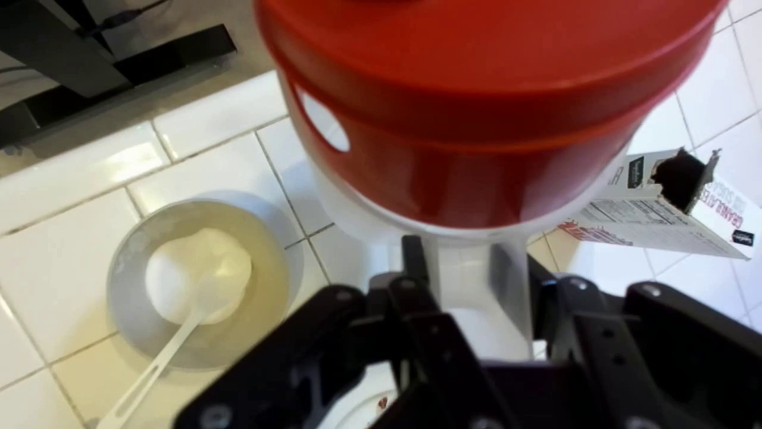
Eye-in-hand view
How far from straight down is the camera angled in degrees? approx. 15°
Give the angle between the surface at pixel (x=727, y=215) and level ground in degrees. approx. 1°
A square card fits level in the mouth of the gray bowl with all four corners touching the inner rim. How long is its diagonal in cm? approx. 11 cm
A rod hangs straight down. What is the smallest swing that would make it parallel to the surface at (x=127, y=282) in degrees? approx. 21°
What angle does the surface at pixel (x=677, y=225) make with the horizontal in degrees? approx. 87°
